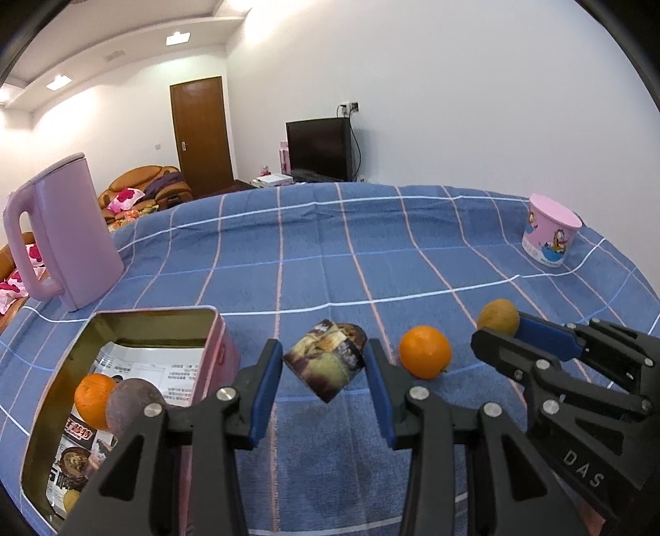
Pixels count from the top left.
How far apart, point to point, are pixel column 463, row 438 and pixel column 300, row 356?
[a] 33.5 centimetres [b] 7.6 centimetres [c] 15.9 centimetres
[b]

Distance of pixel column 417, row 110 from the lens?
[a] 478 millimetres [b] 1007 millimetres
[b]

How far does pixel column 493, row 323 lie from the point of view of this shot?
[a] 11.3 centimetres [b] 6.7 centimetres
[a]

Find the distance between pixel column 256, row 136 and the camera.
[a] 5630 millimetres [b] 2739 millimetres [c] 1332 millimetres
[b]

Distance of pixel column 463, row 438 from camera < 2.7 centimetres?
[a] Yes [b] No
[b]

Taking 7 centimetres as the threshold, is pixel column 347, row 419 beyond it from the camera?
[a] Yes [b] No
[a]

